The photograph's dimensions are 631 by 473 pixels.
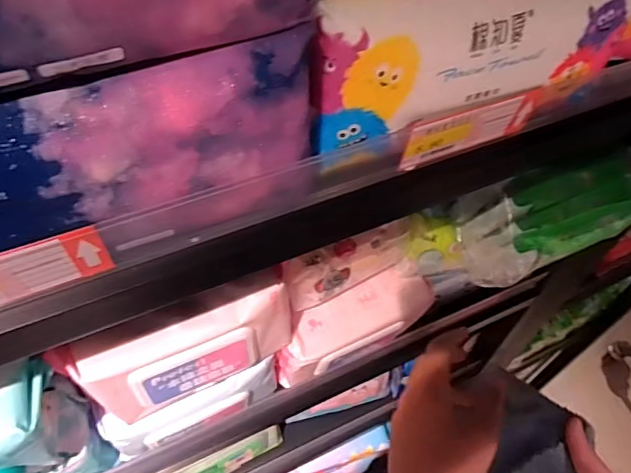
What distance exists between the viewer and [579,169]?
447 millimetres

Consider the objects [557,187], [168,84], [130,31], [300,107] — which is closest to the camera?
[130,31]

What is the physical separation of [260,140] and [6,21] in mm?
109

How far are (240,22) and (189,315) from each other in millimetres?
240

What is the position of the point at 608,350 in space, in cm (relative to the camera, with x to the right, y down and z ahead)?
(88.9, 34.7, 157.0)

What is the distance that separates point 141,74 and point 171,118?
20 mm

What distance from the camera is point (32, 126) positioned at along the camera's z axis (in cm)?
19.1

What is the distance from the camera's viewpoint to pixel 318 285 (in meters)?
0.445

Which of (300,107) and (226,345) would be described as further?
(226,345)

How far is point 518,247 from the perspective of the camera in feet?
1.332

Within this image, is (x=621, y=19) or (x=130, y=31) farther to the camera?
(x=621, y=19)

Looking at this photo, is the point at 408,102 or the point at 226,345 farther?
the point at 226,345

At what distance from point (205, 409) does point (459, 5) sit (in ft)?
1.209

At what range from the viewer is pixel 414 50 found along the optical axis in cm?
25.5

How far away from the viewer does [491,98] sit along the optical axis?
297 mm

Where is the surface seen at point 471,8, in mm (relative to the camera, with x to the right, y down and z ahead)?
(78, -113, 257)

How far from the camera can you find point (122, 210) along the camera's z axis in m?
0.232

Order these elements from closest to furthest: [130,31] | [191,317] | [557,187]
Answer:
[130,31]
[191,317]
[557,187]

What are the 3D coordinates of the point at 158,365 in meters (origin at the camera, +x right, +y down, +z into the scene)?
(-0.113, 0.094, 0.374)

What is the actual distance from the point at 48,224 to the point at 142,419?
0.257 metres

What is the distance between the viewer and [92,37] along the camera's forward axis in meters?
0.175

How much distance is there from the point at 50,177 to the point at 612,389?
174.0cm

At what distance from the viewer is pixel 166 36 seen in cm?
18.9
